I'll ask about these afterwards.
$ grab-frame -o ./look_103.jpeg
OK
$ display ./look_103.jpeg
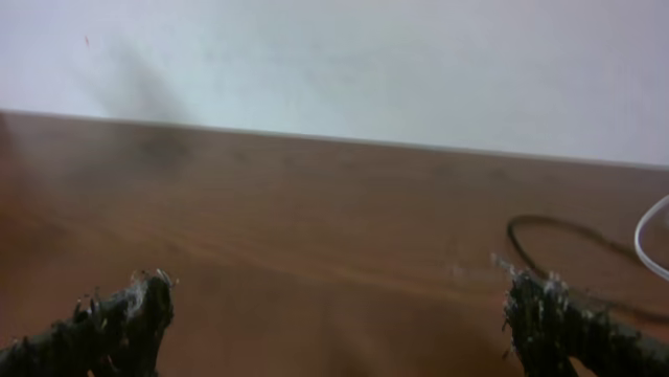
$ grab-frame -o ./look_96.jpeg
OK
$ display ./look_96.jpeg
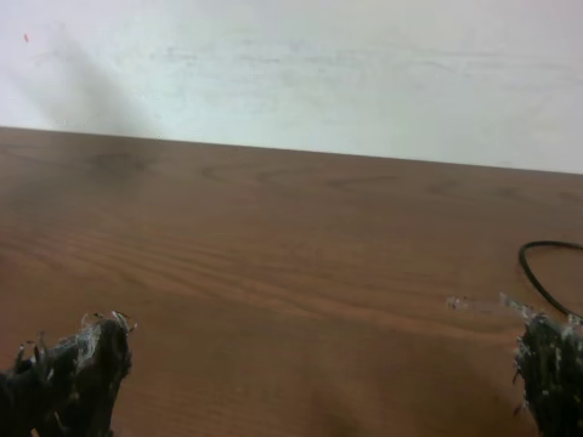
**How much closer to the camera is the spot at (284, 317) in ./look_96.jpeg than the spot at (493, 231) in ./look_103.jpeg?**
0.060 m

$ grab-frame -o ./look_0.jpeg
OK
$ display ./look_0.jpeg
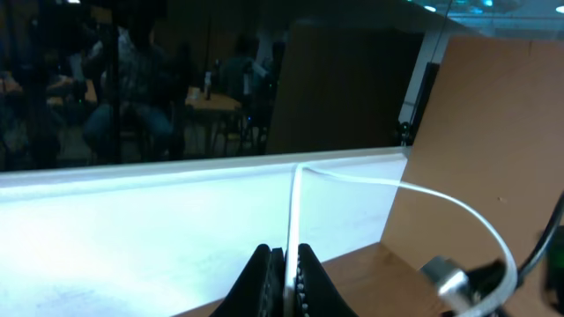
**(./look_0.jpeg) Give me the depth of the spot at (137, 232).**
~0.544 m

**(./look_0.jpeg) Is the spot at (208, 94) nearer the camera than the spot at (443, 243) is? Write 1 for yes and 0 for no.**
1

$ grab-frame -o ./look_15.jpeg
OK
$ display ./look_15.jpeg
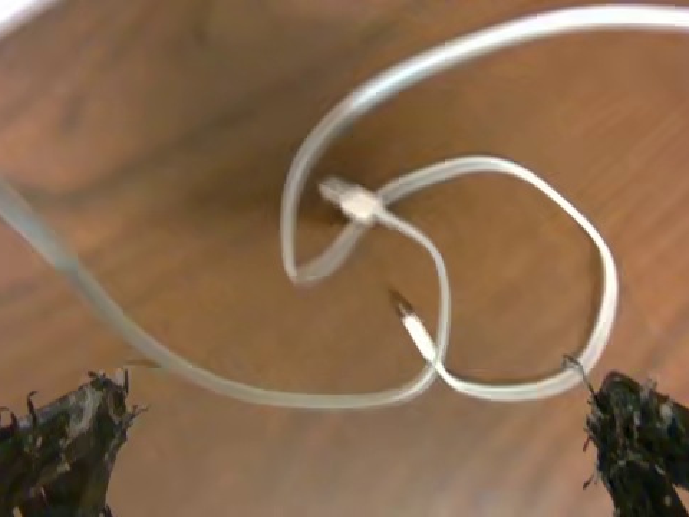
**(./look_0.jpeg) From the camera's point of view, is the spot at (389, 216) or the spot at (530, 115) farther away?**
the spot at (389, 216)

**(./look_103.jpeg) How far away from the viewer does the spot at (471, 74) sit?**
~0.535 m

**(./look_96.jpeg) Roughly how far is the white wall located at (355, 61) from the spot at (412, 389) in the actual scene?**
~0.444 m

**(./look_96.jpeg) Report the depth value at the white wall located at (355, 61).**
~0.553 m

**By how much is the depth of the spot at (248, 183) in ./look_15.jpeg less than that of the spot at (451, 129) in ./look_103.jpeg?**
0.373 m

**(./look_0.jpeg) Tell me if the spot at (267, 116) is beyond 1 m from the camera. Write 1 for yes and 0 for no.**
0

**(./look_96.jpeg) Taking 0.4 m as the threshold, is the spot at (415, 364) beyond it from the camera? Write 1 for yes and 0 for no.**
0

